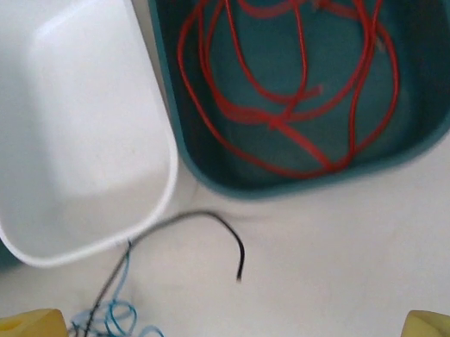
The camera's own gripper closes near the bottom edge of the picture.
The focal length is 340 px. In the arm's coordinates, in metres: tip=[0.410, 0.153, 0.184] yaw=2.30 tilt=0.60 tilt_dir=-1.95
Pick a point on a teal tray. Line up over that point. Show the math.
Teal tray: pixel (443, 116)
Spot straight below the gripper: (297, 264)
Gap right in the image ≈ 0.082 m
Gap up in the image ≈ 0.085 m
Image right, in the arm's axes = (cos(yaw), sin(yaw)) = (cos(2.30), sin(2.30)) = (-0.666, 0.746)
Image up, in the arm's axes = (-sin(yaw), cos(yaw)) = (-0.746, -0.666)
Move = gap right * image right + gap up * image up = 0.082 * (-0.666, 0.746) + 0.085 * (-0.746, -0.666) = (-0.118, 0.005) m
Goal = tip + move = (0.410, 0.153) + (-0.118, 0.005) = (0.292, 0.158) m
Distance to move = sqrt((-0.118)^2 + 0.005^2) = 0.118 m
Already lined up (within 0.02 m)? 0.118 >= 0.02, so no
